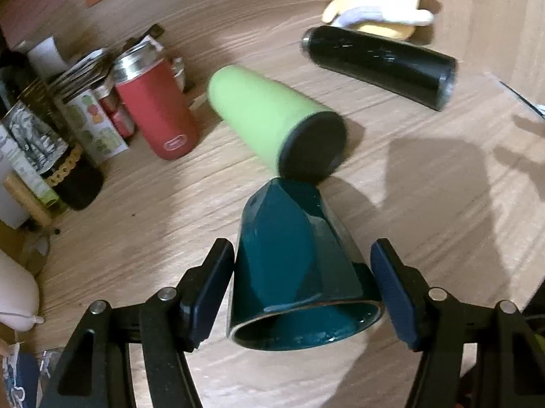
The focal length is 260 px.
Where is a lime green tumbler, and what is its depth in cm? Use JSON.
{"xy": [270, 122], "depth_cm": 18.6}
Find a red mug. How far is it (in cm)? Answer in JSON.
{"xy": [157, 109], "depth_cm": 21.5}
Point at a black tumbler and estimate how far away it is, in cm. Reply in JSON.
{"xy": [383, 65], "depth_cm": 25.8}
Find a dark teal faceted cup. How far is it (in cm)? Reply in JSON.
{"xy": [299, 263], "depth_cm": 9.5}
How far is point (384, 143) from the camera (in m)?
0.23
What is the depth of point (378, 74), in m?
0.27
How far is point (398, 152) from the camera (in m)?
0.23
